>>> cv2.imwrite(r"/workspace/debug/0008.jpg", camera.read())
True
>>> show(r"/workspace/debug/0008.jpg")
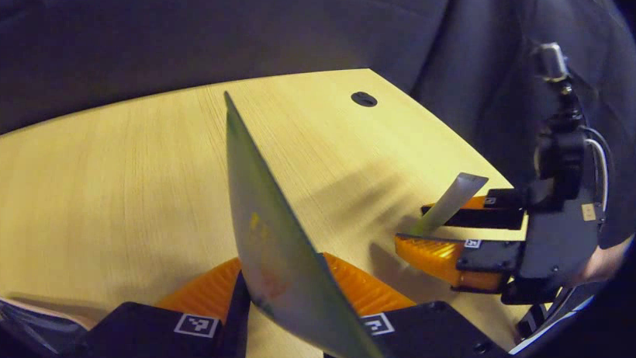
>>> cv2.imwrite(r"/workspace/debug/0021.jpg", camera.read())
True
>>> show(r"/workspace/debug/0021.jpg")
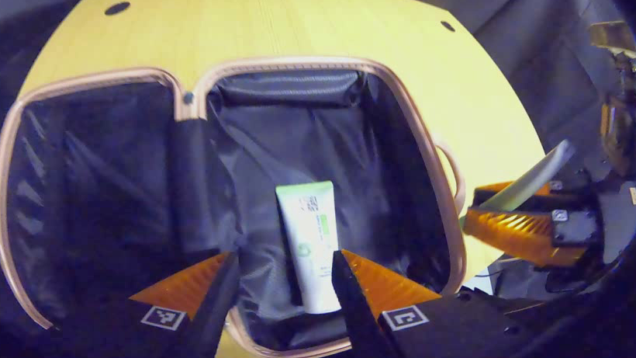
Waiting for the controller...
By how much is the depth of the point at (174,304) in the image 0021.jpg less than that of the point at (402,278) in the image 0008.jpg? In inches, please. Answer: 7.8in
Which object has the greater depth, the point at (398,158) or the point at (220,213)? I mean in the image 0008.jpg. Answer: the point at (398,158)
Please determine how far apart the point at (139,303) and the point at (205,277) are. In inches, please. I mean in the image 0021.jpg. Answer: 1.6in
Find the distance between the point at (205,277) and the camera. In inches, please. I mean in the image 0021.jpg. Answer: 4.0in
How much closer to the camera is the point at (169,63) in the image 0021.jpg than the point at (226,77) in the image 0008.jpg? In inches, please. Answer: 4.7in
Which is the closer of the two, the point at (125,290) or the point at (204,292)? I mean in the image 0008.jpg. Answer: the point at (204,292)
